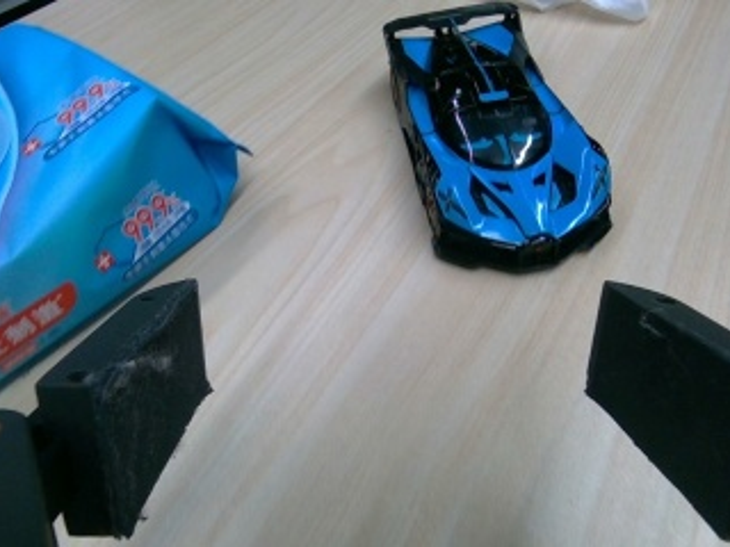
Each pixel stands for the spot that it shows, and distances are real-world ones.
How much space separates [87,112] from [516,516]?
0.186 metres

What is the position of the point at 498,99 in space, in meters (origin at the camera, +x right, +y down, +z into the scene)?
(0.053, -0.069, 0.198)

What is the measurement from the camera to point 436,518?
0.438 ft

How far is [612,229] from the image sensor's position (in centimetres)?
19.3

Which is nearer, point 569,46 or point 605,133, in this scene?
point 605,133

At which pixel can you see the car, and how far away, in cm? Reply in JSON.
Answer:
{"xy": [498, 147], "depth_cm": 19.1}

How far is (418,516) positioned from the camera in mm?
134

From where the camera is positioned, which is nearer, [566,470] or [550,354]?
[566,470]

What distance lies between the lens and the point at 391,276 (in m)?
0.188

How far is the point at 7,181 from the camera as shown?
0.158 metres

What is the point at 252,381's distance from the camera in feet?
0.540

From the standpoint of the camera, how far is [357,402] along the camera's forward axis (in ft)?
0.515

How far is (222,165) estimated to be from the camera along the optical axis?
20.8 centimetres

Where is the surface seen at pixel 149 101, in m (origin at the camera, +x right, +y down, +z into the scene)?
(-0.075, -0.060, 0.169)

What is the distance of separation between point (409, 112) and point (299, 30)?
15.8 cm

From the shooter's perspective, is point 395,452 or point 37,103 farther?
point 37,103

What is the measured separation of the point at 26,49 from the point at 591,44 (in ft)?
0.925

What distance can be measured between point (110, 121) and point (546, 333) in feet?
0.535
